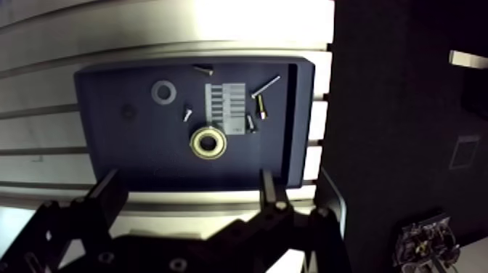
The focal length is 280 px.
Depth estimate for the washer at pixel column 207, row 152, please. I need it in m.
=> 0.262 m
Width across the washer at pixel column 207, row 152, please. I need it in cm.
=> 3.4 cm
